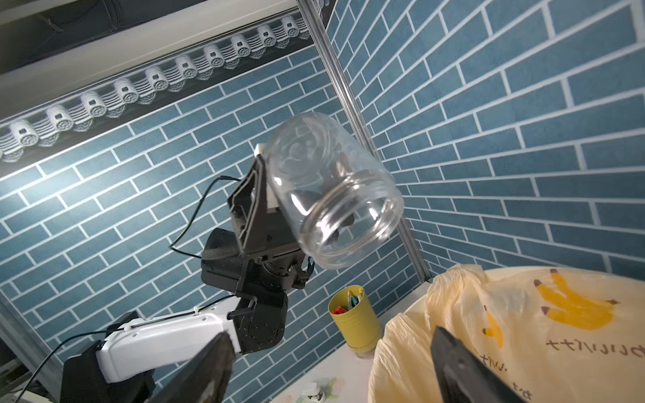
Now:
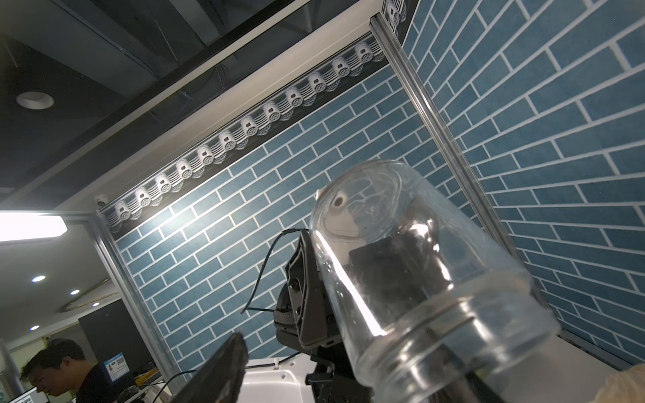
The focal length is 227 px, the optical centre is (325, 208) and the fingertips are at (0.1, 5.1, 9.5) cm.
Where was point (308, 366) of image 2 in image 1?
[229, 306]
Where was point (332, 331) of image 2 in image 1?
[269, 245]
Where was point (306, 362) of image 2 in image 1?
[228, 304]
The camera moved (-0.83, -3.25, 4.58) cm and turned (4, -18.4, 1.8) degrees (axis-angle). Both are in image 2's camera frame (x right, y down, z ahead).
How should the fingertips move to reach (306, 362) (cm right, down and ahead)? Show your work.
Match in image 1: (228, 304)
Lens distortion: small
Corrected for the turn = (228, 304) rotated by (-4, 18.4, -1.8) degrees = (308, 317)
Shift in y = 317 - 362 = -45 px
Pixels from centre = 317 - 208 = 109 px
Depth = (focal length * move down - pixels from centre * move ahead) / shift = (227 * (-3.25) - 109 * 4.58) / (-45) = (-737.75 - 499.22) / (-45) = -1236.97 / (-45) = 27.5 cm
Right of the camera ≈ -2.4 cm
Down from the camera ≈ 17.4 cm
From the fingertips = (right, down, depth) - fingertips = (-2.4, 17.4, 27.5) - (0.1, 5.1, 9.5) = (-2.5, 12.3, 18.0) cm
Between the fingers? no
